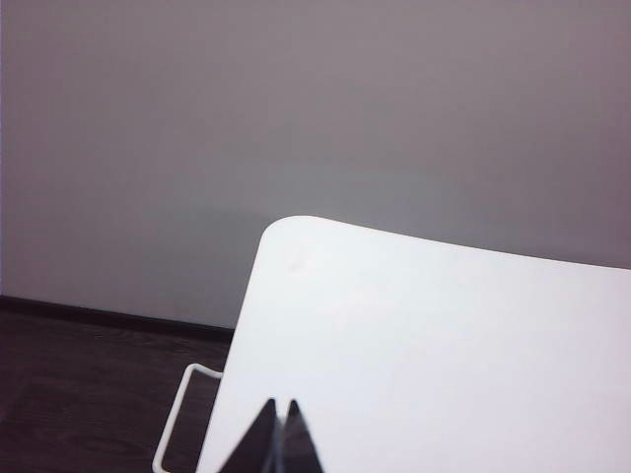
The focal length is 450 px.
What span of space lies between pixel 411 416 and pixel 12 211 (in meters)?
0.971

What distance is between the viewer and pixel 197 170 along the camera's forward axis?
2.750 feet

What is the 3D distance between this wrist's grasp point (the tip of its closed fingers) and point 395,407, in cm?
24.4

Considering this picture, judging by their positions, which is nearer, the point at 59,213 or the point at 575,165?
the point at 575,165

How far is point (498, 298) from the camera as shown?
0.419 meters

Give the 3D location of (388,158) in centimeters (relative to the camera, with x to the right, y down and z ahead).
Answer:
(11.5, -14.0, 78.7)

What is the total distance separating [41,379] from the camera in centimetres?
101.4

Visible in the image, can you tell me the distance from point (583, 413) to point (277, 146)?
60.9 cm

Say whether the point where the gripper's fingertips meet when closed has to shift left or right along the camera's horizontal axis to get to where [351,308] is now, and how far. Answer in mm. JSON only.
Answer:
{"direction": "right", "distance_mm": 33}

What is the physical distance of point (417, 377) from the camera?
1.112ft

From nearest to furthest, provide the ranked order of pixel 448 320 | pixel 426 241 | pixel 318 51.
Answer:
pixel 448 320
pixel 426 241
pixel 318 51

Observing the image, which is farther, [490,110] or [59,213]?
[59,213]

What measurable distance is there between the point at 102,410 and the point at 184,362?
196mm

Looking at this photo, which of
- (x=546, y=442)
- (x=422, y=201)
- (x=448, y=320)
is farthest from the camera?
(x=422, y=201)

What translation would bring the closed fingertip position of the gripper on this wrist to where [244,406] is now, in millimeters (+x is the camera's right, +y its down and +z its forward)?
(-44, 76, 207)

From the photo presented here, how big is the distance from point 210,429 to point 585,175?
2.458ft

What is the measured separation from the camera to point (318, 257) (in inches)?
17.05

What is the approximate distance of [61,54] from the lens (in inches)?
28.51

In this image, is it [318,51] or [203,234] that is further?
[203,234]

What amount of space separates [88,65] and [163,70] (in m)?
0.125

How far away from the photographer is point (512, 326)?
39.2 centimetres

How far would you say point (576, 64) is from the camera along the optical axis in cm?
66.5

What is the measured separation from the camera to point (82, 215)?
3.056 feet

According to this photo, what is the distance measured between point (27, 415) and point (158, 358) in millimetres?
280

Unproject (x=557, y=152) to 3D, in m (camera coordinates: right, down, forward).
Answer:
(0.391, -0.143, 0.753)

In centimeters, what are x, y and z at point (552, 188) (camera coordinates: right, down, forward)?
(40.4, -8.7, 79.5)

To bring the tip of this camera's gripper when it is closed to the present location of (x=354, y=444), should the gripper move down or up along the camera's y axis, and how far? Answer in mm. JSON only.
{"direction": "down", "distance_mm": 96}
